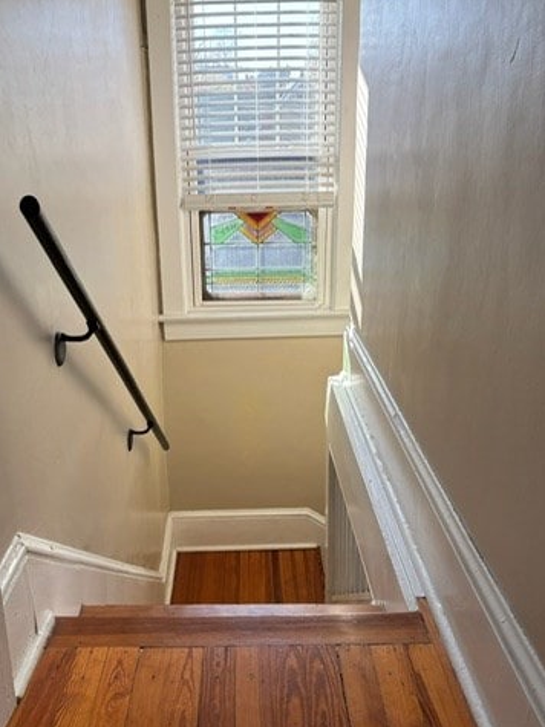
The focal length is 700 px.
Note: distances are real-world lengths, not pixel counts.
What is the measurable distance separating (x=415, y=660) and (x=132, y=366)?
1746 millimetres

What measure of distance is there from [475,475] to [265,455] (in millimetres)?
2787

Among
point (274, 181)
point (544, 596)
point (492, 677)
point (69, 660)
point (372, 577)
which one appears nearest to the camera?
point (544, 596)

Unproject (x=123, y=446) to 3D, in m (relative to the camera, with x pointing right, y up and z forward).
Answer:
(-0.54, -0.30, 2.54)

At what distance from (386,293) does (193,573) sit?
2.43 m

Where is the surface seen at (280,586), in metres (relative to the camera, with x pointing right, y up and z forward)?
(0.04, -1.20, 3.71)

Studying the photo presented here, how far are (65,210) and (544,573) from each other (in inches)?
55.4

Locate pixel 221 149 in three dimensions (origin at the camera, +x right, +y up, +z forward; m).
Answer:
(-0.25, 1.05, 3.49)

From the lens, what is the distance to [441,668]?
132 cm

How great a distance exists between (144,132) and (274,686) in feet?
8.78

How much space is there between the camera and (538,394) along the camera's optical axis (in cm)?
97

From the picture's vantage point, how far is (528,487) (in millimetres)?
992

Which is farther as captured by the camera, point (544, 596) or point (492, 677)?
point (492, 677)

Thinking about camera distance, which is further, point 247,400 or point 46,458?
point 247,400

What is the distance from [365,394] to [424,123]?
0.98 m

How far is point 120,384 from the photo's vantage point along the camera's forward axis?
252 cm

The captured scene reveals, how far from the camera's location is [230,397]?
12.6ft

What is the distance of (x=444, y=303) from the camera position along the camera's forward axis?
1412 mm

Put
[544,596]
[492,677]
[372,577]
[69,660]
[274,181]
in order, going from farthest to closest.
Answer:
1. [274,181]
2. [372,577]
3. [69,660]
4. [492,677]
5. [544,596]

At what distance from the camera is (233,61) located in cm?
336

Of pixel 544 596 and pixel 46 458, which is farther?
pixel 46 458

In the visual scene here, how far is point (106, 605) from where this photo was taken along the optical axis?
1920 mm

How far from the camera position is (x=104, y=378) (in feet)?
7.33
